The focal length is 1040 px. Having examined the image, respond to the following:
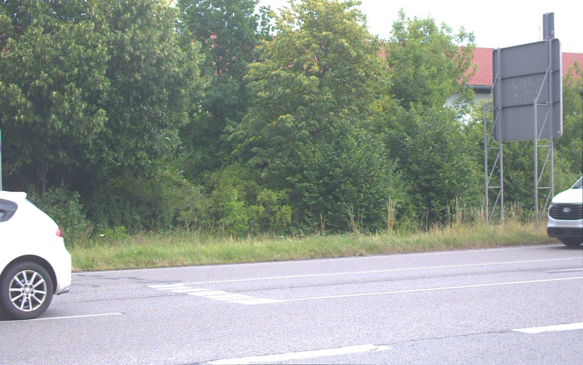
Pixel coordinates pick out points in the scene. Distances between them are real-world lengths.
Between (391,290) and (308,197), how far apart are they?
16.3 metres

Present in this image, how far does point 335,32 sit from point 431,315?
817 inches

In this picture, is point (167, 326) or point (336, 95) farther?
point (336, 95)

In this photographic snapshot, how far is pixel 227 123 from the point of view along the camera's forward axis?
37.2 m

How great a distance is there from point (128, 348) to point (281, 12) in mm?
23746

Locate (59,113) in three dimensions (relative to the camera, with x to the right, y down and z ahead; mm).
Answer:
(-5855, -1635, 26421)

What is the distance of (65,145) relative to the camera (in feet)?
93.2

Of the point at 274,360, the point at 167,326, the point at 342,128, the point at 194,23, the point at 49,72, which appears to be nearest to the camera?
the point at 274,360

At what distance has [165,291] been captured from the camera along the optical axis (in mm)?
14440

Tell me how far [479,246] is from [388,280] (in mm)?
7942

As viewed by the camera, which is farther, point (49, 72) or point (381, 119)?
point (381, 119)

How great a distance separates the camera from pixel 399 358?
820 cm

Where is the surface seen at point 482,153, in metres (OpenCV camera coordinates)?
(6.13, -0.81, 33.13)

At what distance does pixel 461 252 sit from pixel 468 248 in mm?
679

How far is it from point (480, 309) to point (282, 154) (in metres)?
20.0

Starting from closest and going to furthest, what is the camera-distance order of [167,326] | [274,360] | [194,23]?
1. [274,360]
2. [167,326]
3. [194,23]

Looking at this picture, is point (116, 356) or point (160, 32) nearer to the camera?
point (116, 356)

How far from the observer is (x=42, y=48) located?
25554 millimetres

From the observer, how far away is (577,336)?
361 inches

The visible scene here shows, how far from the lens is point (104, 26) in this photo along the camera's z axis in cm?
2667

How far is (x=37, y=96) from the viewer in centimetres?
2642

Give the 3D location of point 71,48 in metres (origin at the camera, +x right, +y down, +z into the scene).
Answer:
(-5.46, -3.23, 26.07)

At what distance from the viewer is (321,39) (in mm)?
31195
